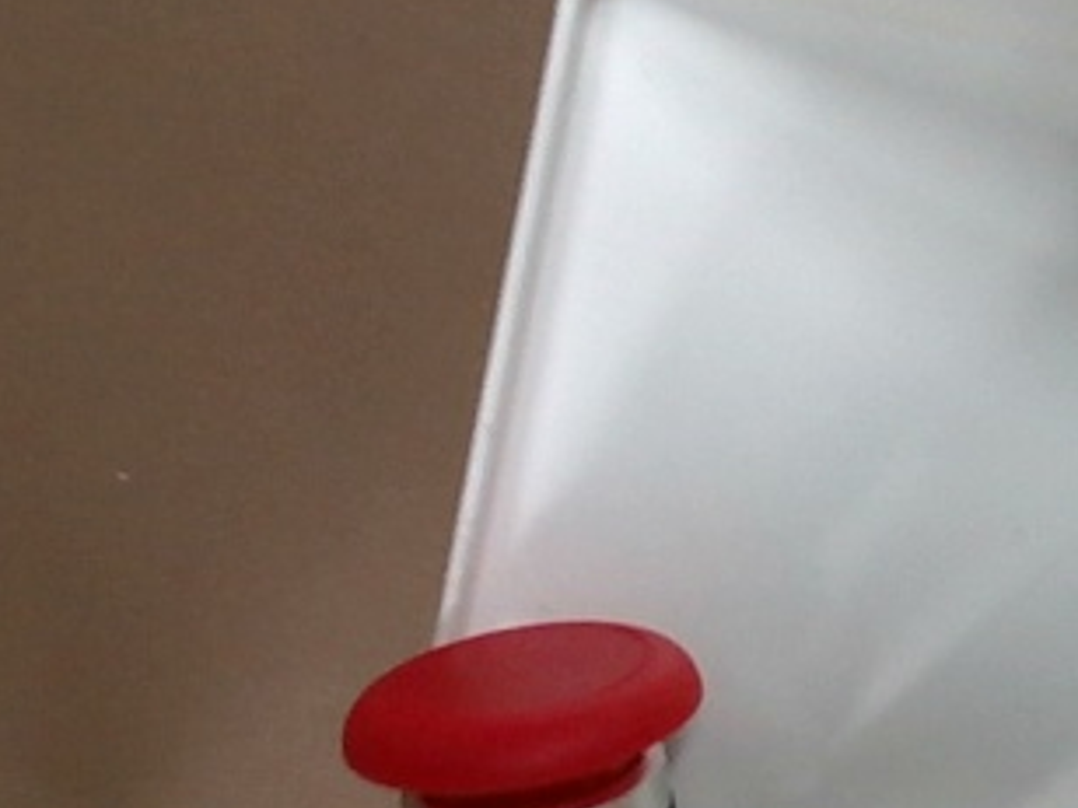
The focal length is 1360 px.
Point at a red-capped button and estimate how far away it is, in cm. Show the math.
Location: (519, 725)
Edges: (355, 765), (703, 685)
Span in the image = √((703 − 355)² + (765 − 685)²) = 357 px
Real span ≈ 3.7 cm
Distance from the camera = focal length × real span / span in the image = 1360 × 3.7 / 357 = 14.1 cm
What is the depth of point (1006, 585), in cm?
17.0
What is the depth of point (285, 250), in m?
0.314
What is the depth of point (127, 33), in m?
0.308
